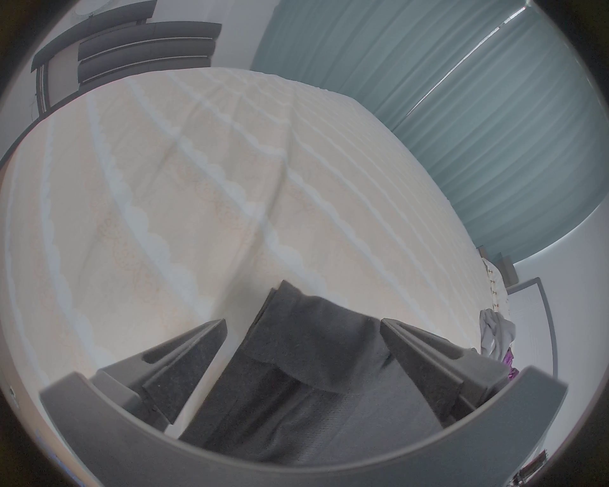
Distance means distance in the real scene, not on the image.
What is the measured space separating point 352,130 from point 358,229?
1.162ft

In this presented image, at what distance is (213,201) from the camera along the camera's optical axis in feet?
0.386

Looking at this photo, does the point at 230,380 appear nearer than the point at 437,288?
Yes

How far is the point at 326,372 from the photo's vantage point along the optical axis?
8.7 cm

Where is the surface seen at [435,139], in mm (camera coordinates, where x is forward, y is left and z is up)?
(867, -957, 763)

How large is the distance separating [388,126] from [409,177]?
0.930 meters

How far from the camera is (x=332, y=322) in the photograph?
111 millimetres

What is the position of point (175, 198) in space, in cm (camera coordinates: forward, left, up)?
(10.4, 9.9, 3.4)

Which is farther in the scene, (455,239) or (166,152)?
(455,239)

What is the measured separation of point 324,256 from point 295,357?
85 mm

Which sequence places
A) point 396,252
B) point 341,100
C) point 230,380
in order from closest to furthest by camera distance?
point 230,380, point 396,252, point 341,100

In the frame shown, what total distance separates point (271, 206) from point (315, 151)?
138 millimetres

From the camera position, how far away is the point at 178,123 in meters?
0.132

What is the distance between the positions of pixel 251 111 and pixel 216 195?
0.177 m

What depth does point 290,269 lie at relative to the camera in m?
0.125

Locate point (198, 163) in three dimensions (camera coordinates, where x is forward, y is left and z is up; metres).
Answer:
(0.125, 0.096, 0.073)

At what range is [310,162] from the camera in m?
0.202

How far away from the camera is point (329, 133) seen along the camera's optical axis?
11.19 inches

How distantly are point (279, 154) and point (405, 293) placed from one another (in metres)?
0.230

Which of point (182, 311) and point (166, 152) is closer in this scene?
point (182, 311)

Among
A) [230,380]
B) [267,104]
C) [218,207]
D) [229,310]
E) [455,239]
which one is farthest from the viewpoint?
[455,239]

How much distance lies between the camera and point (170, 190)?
0.341 ft

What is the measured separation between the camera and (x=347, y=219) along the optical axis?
0.185 metres
